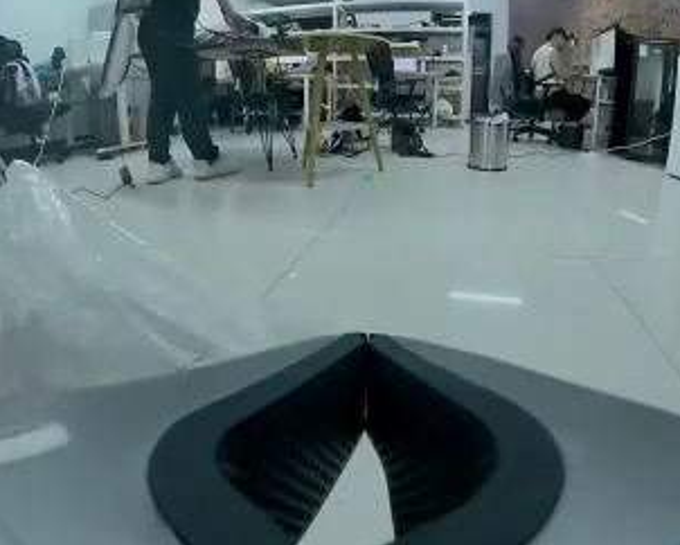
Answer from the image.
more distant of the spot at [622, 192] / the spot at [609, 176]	The spot at [609, 176]
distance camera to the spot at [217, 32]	1.6 meters
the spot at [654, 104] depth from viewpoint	1.8 meters
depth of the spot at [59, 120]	2.7 meters
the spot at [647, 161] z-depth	2.0 meters
